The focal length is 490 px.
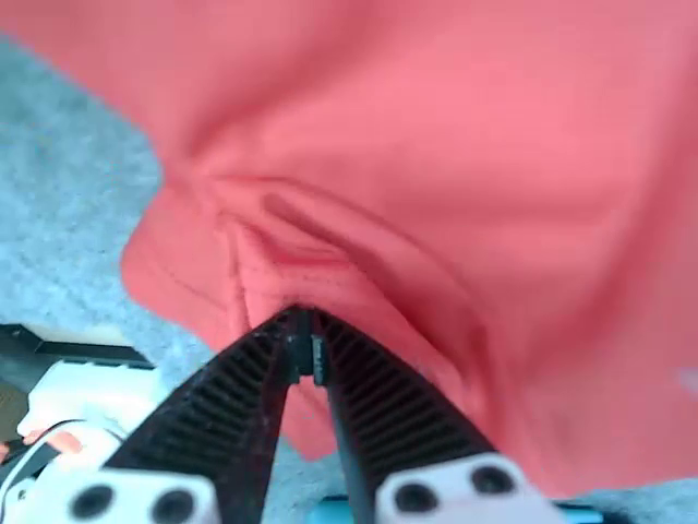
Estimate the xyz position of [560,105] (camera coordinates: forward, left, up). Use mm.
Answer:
(104, -45, 31)

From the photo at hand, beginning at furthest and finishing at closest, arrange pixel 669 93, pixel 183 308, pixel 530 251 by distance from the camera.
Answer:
1. pixel 183 308
2. pixel 530 251
3. pixel 669 93

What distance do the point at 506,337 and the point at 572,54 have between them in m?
0.075

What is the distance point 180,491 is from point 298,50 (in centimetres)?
8.7

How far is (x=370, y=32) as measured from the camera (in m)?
0.101

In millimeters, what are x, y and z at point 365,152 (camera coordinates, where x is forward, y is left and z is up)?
(117, -5, 24)

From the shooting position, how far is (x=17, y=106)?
0.438 ft

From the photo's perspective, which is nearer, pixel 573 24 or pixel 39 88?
pixel 573 24

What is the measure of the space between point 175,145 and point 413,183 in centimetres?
6.1

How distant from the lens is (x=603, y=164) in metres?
0.110

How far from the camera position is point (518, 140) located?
110 millimetres

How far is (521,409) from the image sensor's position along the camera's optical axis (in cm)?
14.9

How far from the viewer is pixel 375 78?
4.24 inches

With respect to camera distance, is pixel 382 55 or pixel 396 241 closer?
pixel 382 55

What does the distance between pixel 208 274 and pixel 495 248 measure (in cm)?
7.8

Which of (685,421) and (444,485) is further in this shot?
(685,421)

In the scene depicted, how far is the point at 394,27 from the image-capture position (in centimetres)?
10.0

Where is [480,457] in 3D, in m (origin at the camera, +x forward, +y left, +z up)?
(0.082, -0.023, -0.034)

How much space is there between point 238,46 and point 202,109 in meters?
0.018

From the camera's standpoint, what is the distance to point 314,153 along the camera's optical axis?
11.7 centimetres

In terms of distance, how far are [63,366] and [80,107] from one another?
0.407 feet

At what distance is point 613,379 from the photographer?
136mm

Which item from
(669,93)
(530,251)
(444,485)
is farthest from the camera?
(530,251)
